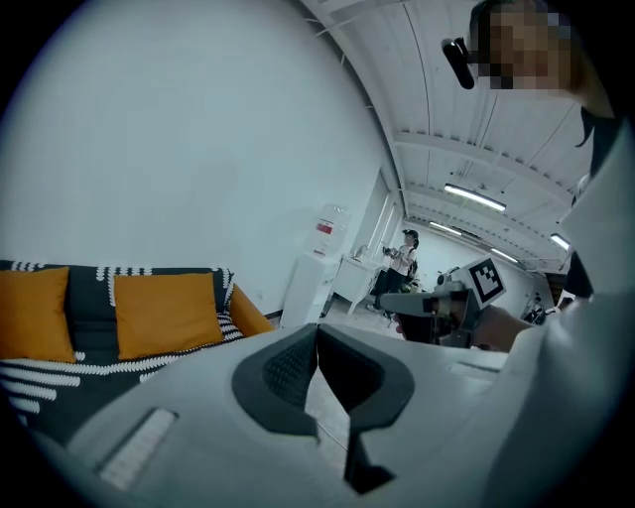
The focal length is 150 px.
how far away is the point at (322, 189) from the camera in this shot
A: 3042 mm B: 1432 mm C: 983 mm D: 2087 mm
=> B
depth of the point at (349, 150)
A: 1513 mm B: 503 mm C: 290 mm D: 872 mm
=> A
How far does the camera sit from the point at (244, 165)?
A: 1614 mm B: 3183 mm C: 818 mm D: 415 mm
=> C
Measured from the camera, is the point at (320, 378) farther than the point at (391, 141)?
A: Yes B: No
=> B
what is distance of the point at (229, 314) to the camera
A: 1915 mm B: 914 mm
=> B
What's the distance from my viewpoint to the point at (226, 266)?
A: 973 mm B: 1959 mm
=> A
